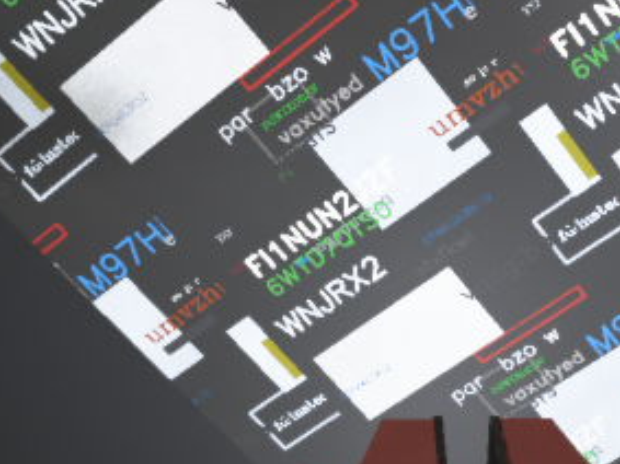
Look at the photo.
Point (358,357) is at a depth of 23 centimetres.
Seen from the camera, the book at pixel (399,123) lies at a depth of 20 centimetres.
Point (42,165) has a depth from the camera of 22 centimetres.
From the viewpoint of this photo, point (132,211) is 22 centimetres away.
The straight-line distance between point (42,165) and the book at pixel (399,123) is 9 centimetres.
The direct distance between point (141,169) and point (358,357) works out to 8 centimetres.
